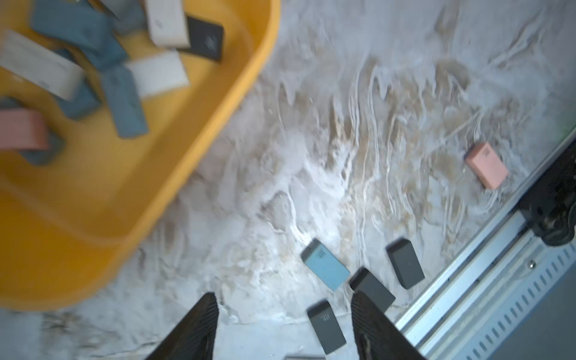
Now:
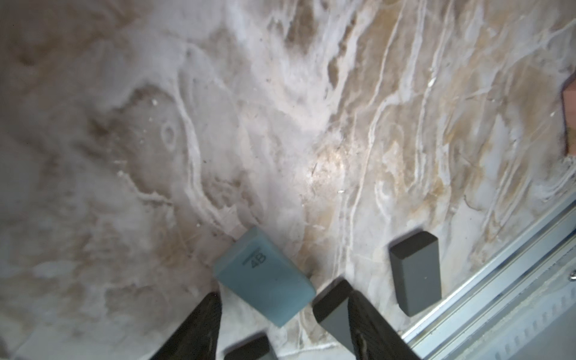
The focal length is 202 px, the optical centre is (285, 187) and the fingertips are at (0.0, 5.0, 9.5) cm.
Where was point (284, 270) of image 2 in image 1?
[334, 262]
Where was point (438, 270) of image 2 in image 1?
[417, 261]
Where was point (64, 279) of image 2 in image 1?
[246, 267]
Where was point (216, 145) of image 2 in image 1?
[301, 208]
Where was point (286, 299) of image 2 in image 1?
[336, 277]
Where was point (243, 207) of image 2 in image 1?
[312, 232]
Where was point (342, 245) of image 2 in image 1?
[360, 249]
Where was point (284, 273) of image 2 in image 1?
[334, 263]
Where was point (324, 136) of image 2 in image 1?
[343, 198]
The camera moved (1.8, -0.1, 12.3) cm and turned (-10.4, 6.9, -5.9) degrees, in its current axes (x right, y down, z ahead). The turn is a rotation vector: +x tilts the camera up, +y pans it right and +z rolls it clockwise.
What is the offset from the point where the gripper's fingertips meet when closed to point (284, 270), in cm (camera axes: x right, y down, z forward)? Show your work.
Same point in image 1: (334, 262)
Lens distortion: small, but non-square pixels can throw off triangulation
Depth by eye ≈ 9.0 cm
Right of the camera ≈ 0.0 cm
Down from the camera ≈ 3.5 cm
From the fingertips = (right, down, depth) - fingertips = (0.0, 3.5, 9.0) - (0.0, 5.0, 9.5) = (0.0, -1.5, -0.5) cm
Between the fingers? maybe
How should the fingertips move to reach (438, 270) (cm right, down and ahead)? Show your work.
Same point in image 1: (417, 261)
Lens distortion: small
Without the rotation = (417, 261) rotated by (10.4, -6.9, 5.9) degrees = (374, 229)
Parallax in x = 374 - 438 = -64 px
Pixels from centre = 374 - 285 = 89 px
Depth = (focal length · move right - pixels from centre · move ahead) / parallax = (202 · 1.8 - 89 · 12.3) / (-64) = (363.6 - 1094.7) / (-64) = -731.1 / (-64) = 11.4 cm
Right of the camera ≈ 8.7 cm
Down from the camera ≈ 4.3 cm
From the fingertips = (right, down, depth) - fingertips = (8.7, 4.3, 11.4) - (0.0, 5.0, 9.5) = (8.7, -0.7, 1.9) cm
Between the fingers? no
